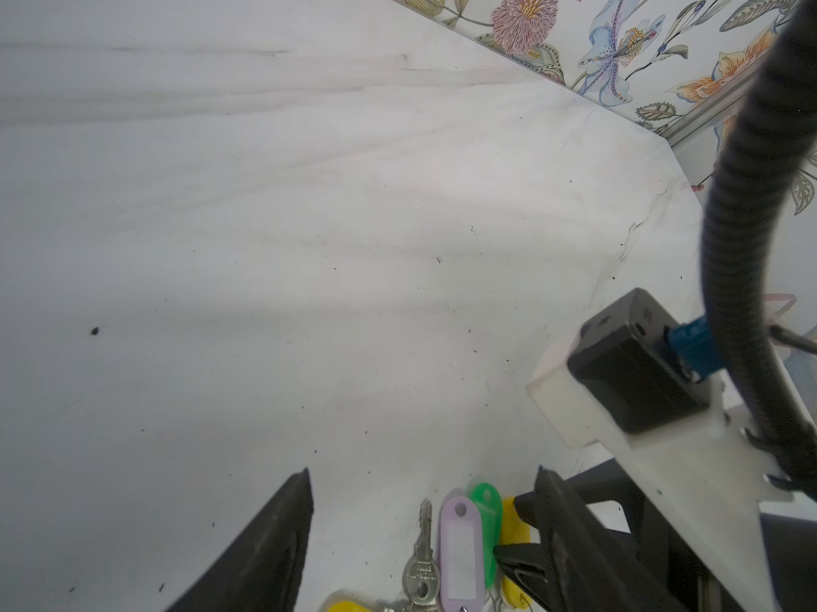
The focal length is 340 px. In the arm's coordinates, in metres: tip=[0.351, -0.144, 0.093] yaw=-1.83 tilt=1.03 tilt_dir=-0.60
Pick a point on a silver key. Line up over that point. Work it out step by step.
Silver key: at (421, 577)
Going straight down, the gripper lands at: (332, 493)
Error right in the image ≈ 0.047 m
Error up in the image ≈ -0.034 m
Image right, in the arm's axes = (cos(yaw), sin(yaw)) = (cos(-1.83), sin(-1.83)) = (-0.256, -0.967)
Image up, in the arm's axes = (-sin(yaw), cos(yaw)) = (0.967, -0.256)
Move = error right · image right + error up · image up = 0.047 · (-0.256, -0.967) + (-0.034) · (0.967, -0.256) = (-0.045, -0.037) m
Goal = tip + move = (0.351, -0.144) + (-0.045, -0.037) = (0.306, -0.181) m
Distance to move = √((-0.045)² + (-0.037)²) = 0.058 m
Lined up before the move (within 0.02 m)? 0.058 ≥ 0.02, so no
